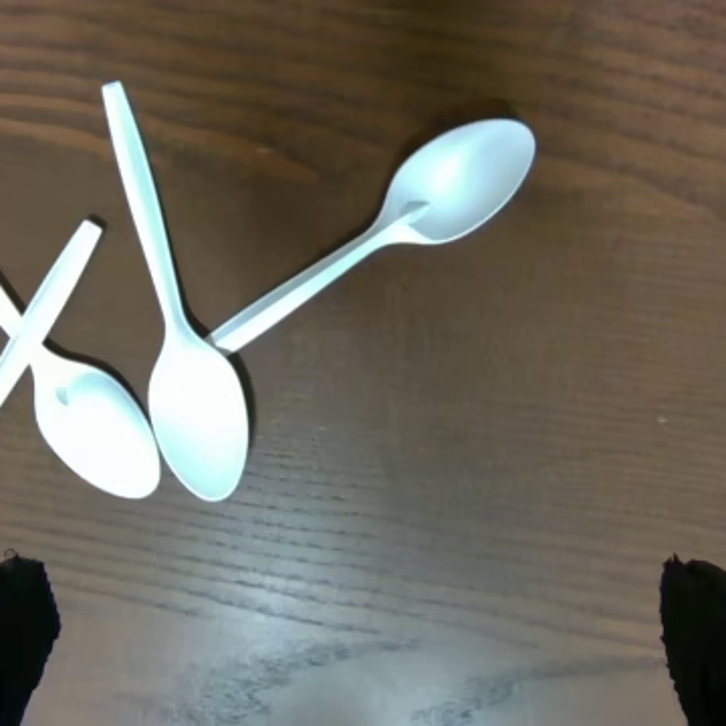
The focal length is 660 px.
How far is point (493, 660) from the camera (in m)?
0.27
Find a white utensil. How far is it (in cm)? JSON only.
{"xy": [194, 386], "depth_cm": 25.6}
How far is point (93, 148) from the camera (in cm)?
25.8
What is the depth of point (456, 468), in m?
0.27
